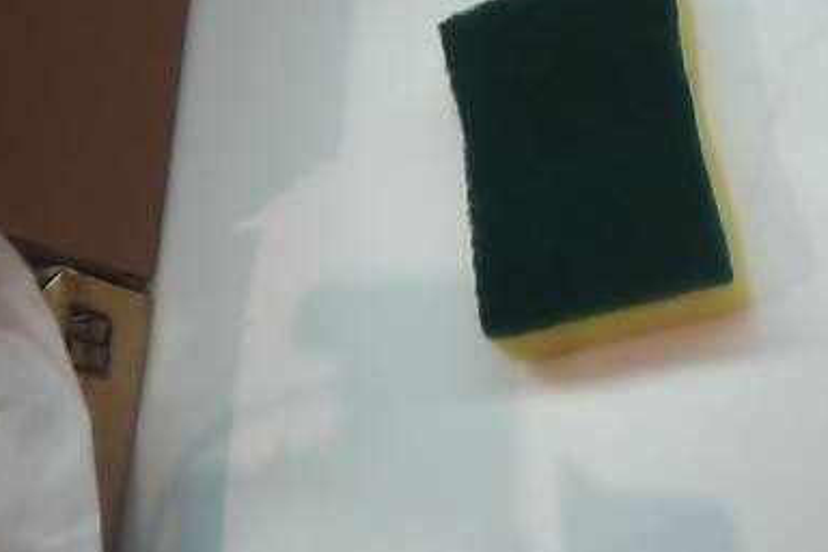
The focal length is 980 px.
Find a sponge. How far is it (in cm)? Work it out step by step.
Position in the image: (602, 227)
Edges: (466, 174), (698, 124)
Span in pixels = √((698 - 466)² + (174 - 124)²) = 237 px
Physical span ≈ 6.7 cm
Depth = focal length · physical span / span in pixels = 980 · 6.7 / 237 = 27.7 cm
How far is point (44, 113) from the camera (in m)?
0.327
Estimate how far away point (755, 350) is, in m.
0.269
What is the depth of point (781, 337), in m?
0.266
